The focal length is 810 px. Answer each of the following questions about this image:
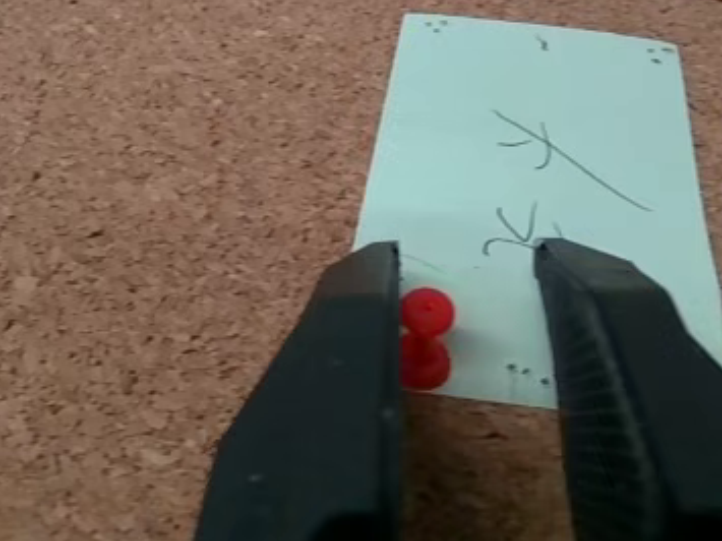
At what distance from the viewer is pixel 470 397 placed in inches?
4.04

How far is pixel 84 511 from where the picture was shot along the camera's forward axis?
0.095m

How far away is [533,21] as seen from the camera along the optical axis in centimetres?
14.6

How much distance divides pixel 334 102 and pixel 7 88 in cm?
5.5

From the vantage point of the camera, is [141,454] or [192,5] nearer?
[141,454]

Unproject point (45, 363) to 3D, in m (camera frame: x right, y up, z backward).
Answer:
(-0.040, -0.012, -0.105)

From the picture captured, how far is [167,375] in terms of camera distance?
104mm

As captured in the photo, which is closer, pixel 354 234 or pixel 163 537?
pixel 163 537

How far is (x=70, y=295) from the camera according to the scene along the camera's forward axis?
0.364 ft

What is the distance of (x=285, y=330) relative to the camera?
10.8 centimetres

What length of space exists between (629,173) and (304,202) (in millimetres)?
51

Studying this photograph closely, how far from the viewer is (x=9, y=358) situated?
0.347 ft

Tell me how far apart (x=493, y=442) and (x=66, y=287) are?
6.1 centimetres

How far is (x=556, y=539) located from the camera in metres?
0.093

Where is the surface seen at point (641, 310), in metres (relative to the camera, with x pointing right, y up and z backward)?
(0.029, -0.004, -0.082)

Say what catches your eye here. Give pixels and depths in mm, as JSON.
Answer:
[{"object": "pale green note", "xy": [544, 196], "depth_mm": 121}, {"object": "red pushpin", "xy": [428, 348], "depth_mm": 102}]

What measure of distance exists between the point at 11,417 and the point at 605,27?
11.7cm

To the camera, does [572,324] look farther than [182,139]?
No
